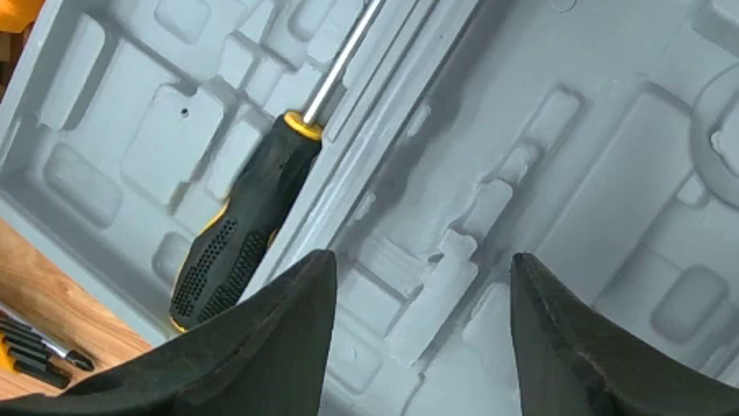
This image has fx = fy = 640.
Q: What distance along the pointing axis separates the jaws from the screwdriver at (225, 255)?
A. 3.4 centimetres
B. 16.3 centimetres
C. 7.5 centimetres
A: A
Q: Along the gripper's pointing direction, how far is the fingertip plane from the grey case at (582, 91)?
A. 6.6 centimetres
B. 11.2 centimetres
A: A
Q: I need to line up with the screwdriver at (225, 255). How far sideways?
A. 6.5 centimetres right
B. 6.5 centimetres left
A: B
